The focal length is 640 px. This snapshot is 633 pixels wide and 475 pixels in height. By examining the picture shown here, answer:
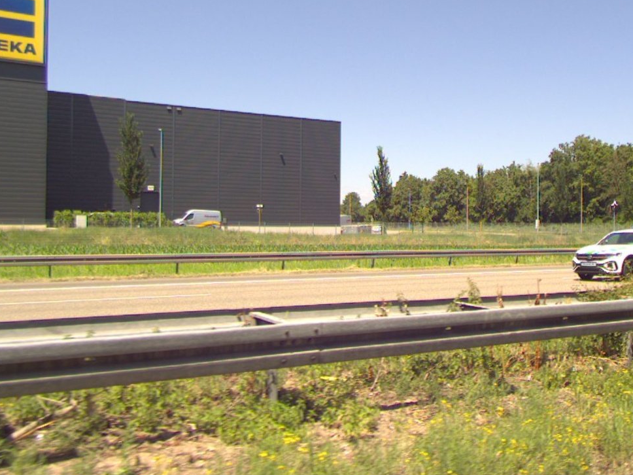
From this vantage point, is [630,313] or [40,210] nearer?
[630,313]

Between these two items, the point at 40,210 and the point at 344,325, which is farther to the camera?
the point at 40,210

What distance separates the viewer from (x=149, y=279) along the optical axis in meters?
18.8

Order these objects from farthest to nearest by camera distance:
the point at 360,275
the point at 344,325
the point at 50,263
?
1. the point at 50,263
2. the point at 360,275
3. the point at 344,325

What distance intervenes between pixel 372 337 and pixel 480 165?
75.9 meters

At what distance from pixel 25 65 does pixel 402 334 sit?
245 ft

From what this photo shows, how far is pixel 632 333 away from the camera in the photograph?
21.7 feet

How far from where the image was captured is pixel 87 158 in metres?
78.2

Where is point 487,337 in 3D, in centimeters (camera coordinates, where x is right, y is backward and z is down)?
(143, -530, 79)

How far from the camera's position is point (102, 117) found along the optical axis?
78900 mm

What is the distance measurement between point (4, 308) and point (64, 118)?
71225 millimetres

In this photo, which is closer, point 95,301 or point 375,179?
point 95,301

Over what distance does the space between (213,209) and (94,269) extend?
193 ft

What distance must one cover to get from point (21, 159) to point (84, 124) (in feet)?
33.2

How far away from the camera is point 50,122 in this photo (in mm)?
76354

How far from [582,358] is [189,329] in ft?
13.6

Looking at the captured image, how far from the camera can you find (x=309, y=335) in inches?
178

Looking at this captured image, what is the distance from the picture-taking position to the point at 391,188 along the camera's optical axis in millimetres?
70150

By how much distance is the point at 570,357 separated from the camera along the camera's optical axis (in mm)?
6510

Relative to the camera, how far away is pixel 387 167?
232 feet

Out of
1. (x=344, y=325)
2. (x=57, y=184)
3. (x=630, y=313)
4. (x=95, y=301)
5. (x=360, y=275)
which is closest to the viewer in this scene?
(x=344, y=325)

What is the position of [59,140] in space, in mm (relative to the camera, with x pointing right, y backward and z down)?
(-29979, -76878, -10905)

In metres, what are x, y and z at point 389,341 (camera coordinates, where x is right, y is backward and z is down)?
(0.54, -4.76, 0.73)
